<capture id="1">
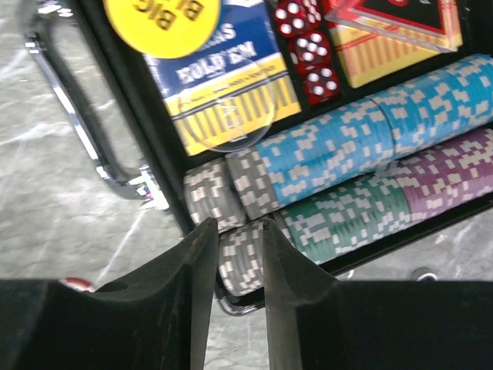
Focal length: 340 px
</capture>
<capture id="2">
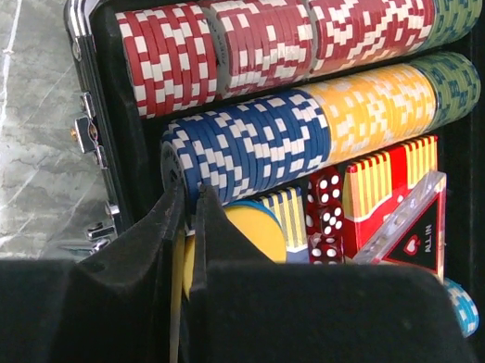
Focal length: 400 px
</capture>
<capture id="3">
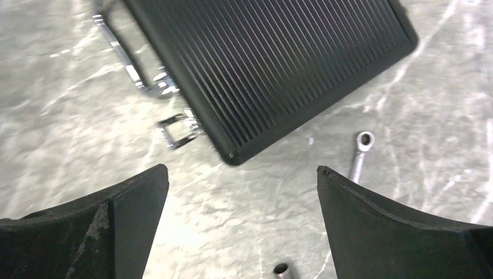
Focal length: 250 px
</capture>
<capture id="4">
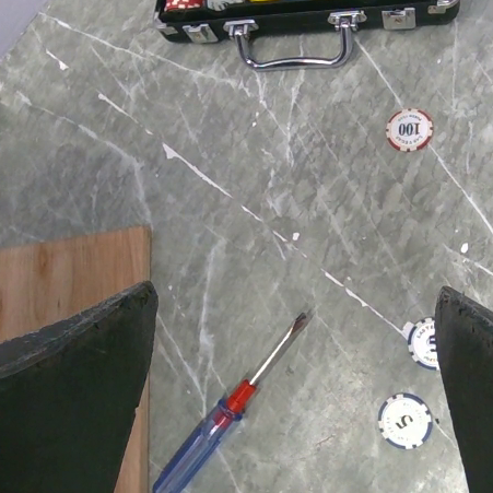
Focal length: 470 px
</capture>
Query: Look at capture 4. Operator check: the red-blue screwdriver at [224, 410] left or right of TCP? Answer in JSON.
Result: {"result": "left"}
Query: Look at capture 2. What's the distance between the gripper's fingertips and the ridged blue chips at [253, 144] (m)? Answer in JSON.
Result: {"result_m": 0.030}
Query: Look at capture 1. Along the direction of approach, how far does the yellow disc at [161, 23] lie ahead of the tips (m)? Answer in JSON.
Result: {"result_m": 0.072}
